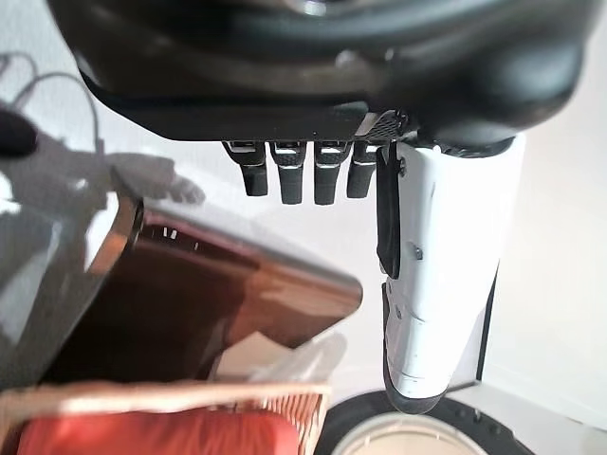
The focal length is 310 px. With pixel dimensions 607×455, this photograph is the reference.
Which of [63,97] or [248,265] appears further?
[63,97]

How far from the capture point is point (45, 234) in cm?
43.3

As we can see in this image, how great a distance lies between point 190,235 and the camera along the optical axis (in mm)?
222

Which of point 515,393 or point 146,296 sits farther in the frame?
point 515,393

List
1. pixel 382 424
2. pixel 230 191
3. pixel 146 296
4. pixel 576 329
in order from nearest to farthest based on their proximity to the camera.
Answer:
pixel 146 296, pixel 382 424, pixel 230 191, pixel 576 329

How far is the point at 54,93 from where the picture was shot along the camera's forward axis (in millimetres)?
429

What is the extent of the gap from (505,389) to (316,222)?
1.278 m

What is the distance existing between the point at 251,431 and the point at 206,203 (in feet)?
1.350

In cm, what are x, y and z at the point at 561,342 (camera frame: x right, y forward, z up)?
(101.8, 124.4, -48.3)

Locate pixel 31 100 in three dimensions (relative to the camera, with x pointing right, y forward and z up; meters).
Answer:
(-0.374, 0.415, 0.165)

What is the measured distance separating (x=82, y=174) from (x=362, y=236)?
647 mm

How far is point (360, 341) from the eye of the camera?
2.909 ft

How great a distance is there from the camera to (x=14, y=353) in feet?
1.384

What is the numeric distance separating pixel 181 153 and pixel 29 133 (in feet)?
0.647

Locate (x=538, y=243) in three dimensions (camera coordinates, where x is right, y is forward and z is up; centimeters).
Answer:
(97.4, 131.7, -8.5)

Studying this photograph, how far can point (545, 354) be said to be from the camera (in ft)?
4.188

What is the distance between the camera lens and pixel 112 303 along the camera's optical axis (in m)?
0.237

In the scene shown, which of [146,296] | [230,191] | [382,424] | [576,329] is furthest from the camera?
[576,329]

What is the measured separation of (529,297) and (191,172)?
4.755ft

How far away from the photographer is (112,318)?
0.817ft

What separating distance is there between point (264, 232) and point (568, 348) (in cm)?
135.4

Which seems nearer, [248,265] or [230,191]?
[248,265]

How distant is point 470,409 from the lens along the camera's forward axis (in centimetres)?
44.4
